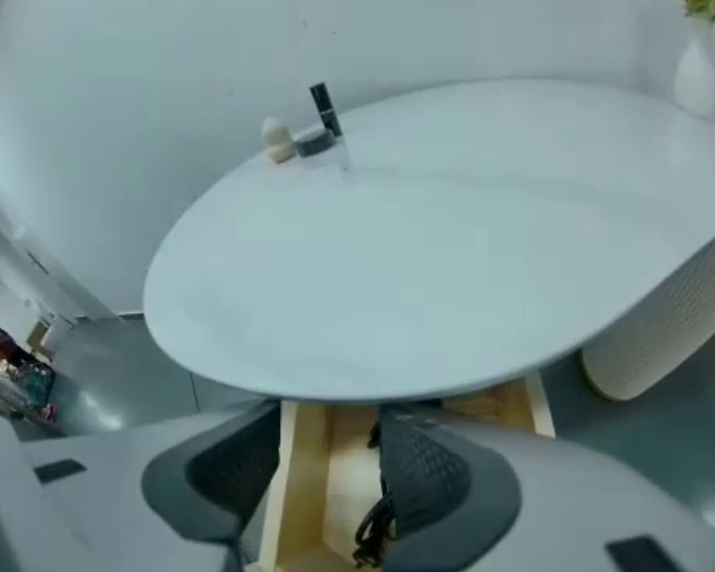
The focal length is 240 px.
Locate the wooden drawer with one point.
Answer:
(312, 498)

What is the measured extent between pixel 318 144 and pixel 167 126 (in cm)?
66.6

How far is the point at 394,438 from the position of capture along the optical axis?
3.45 inches

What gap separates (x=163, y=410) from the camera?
1102mm

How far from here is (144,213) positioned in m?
0.747

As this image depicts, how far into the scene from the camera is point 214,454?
5.8 centimetres

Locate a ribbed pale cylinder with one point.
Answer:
(681, 323)

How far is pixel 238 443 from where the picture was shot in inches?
2.68

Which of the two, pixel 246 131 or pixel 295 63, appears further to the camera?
pixel 246 131

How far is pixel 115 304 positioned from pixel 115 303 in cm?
4.7

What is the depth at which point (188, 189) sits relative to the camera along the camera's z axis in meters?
0.670

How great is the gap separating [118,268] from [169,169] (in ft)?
3.271

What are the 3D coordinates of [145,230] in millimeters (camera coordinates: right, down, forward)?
(-952, -249, 818)

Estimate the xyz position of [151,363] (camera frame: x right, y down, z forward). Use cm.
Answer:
(-148.6, 58.7, 133.3)

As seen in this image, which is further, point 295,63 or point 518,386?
point 295,63

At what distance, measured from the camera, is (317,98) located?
0.255 meters

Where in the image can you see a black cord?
(374, 523)

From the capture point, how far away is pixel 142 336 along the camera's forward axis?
1.522m

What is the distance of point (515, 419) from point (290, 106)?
0.708 meters

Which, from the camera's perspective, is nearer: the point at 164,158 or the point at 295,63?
the point at 295,63
